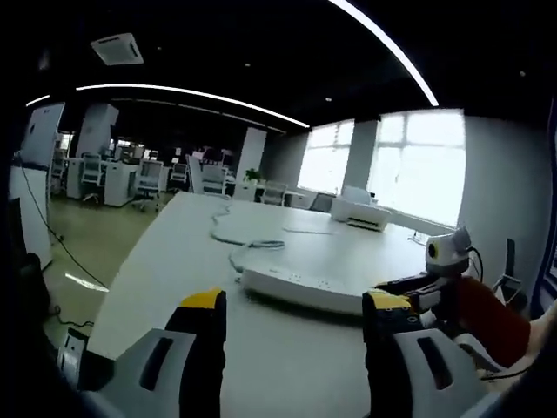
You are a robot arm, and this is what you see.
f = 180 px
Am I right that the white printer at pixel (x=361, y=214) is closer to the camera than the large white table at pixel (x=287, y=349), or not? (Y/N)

N

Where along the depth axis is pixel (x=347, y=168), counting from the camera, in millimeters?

3510 millimeters

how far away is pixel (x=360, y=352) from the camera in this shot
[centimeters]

14.8 centimeters

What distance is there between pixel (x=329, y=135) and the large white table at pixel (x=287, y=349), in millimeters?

4577 millimeters

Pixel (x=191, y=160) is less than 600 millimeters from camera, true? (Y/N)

N

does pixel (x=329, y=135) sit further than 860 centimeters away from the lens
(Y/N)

N

